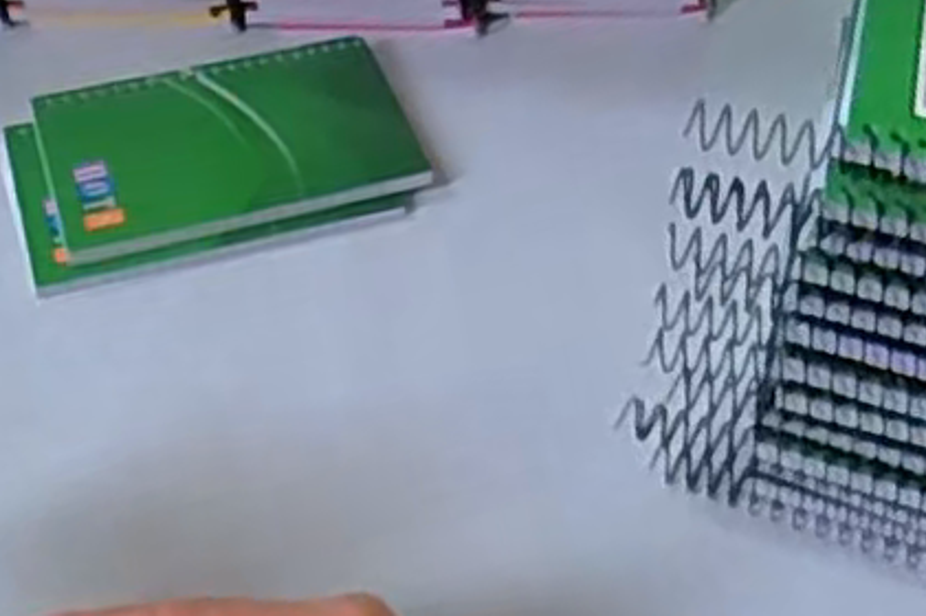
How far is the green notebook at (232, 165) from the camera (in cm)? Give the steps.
Opposite edges: (48, 184), (401, 104)
True span ~ 13.1 cm
Span in the image = sqrt((401 - 48)**2 + (184 - 104)**2) = 362 px
Focal length ~ 1360 px
Distance = focal length * true span / span in the image = 1360 * 13.1 / 362 = 49.2 cm
